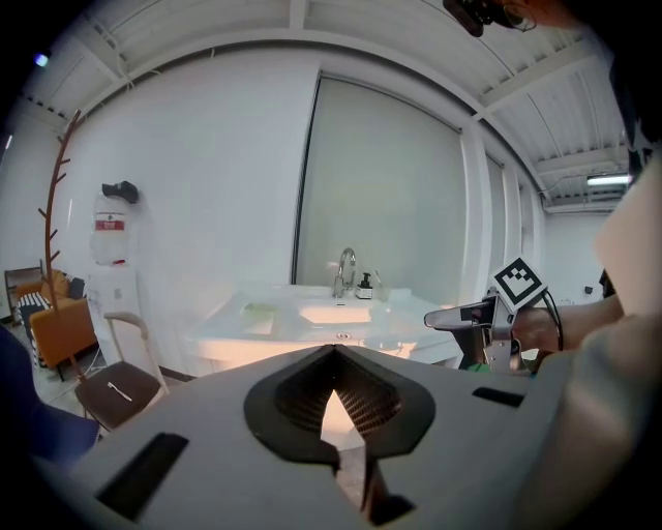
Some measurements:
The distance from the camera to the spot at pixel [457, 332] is 7.3 in.
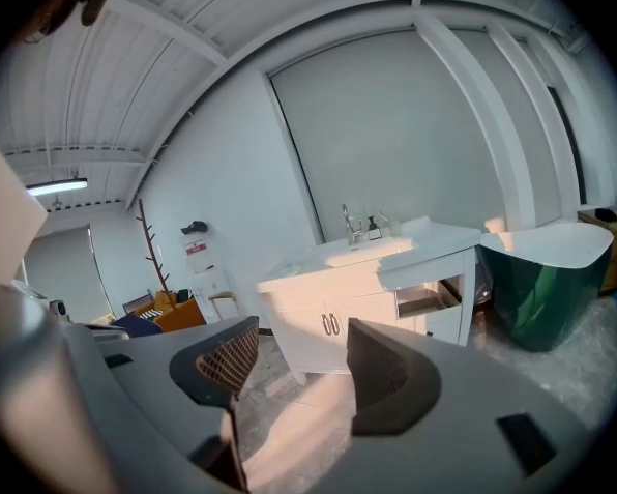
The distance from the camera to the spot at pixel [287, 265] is 38.5 in.
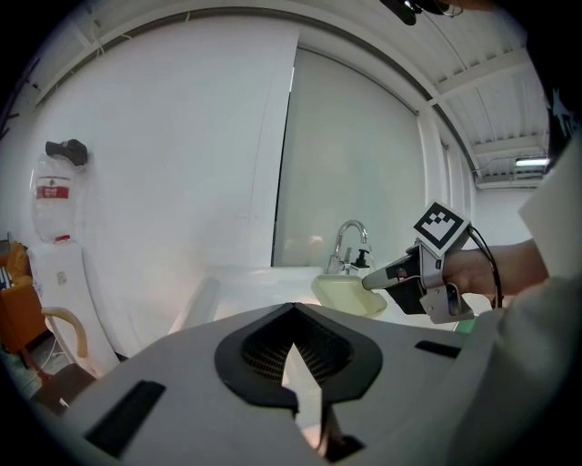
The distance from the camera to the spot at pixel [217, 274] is 18.0 in.
